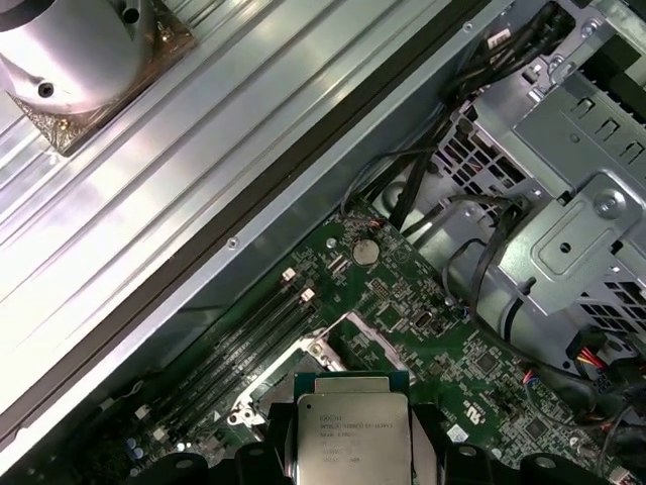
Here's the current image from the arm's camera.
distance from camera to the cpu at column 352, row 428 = 0.142 metres
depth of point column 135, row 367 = 0.253 metres
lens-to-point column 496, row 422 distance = 0.294 metres
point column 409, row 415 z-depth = 0.143 metres
